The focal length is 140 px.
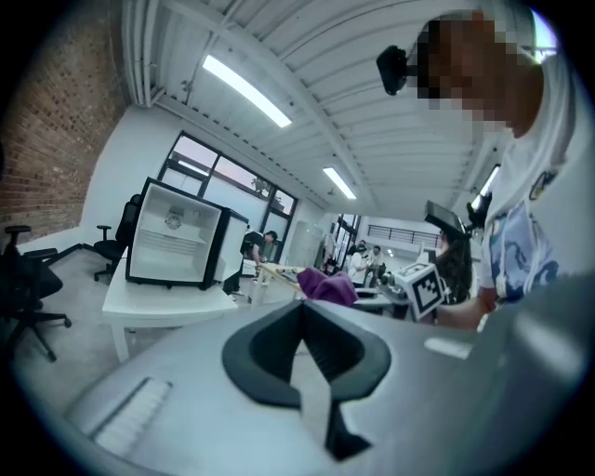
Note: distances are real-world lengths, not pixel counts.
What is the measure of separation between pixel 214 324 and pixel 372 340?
0.271ft

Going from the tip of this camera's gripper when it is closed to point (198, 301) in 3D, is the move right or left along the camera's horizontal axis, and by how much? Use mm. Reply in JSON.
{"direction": "left", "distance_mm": 461}

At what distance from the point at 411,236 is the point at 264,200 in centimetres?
392.4

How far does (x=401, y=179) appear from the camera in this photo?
7.064 feet

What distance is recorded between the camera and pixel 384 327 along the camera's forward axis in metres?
0.061

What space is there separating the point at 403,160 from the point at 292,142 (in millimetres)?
1822

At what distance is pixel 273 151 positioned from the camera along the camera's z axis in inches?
100.22

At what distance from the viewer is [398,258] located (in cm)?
327.8

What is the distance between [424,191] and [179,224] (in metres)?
3.564

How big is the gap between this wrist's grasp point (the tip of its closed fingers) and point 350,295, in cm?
12.5

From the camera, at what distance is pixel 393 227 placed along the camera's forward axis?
3.390 metres

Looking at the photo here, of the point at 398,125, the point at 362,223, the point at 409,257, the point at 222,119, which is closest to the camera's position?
the point at 398,125

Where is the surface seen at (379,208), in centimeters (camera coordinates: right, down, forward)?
(216.8, -65.4, 337.6)

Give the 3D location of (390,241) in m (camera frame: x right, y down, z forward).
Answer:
(2.511, 0.211, 3.378)

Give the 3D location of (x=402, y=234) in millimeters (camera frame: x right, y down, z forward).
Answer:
(2772, 35, 3232)

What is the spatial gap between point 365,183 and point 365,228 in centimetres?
164.0

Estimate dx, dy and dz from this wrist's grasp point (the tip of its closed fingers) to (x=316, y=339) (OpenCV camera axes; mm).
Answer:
(5, 22, -25)

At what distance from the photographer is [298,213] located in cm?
391.6

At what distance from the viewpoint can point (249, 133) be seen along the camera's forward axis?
212.0 centimetres

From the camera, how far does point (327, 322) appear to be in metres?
0.076

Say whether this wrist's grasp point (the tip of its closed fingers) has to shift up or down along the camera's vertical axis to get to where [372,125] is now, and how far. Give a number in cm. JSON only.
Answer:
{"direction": "up", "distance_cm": 138.4}

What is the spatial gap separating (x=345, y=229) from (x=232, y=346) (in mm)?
4250

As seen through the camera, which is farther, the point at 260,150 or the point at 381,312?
the point at 260,150

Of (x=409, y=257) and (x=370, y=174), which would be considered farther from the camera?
(x=409, y=257)

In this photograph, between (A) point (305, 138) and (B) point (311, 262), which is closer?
(A) point (305, 138)

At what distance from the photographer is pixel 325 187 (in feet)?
11.589

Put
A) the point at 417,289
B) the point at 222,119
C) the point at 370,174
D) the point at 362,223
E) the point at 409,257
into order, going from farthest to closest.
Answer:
the point at 362,223 → the point at 409,257 → the point at 370,174 → the point at 222,119 → the point at 417,289
